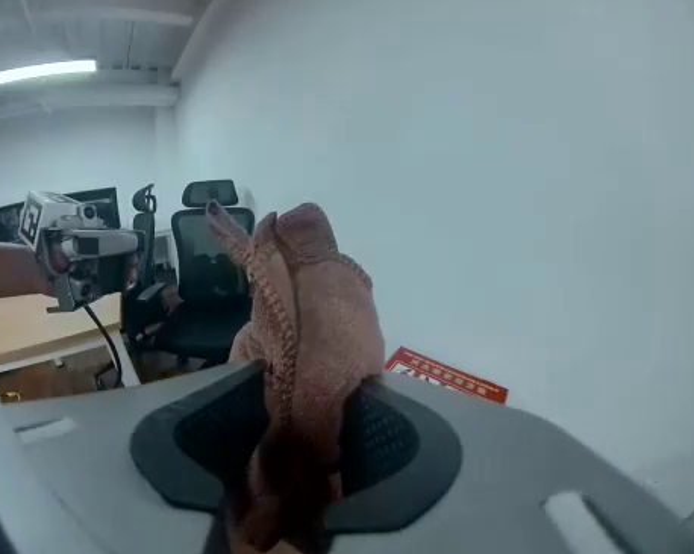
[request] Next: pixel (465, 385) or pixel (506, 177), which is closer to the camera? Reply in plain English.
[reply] Between pixel (465, 385) and pixel (506, 177), the lens is nearest to pixel (506, 177).
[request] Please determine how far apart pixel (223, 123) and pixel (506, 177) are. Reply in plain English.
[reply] The actual distance between pixel (223, 123) and pixel (506, 177) is close to 156.8 cm.
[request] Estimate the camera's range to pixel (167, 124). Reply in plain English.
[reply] Looking through the camera, pixel (167, 124) is about 178.1 cm away.
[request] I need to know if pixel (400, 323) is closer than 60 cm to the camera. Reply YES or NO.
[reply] NO
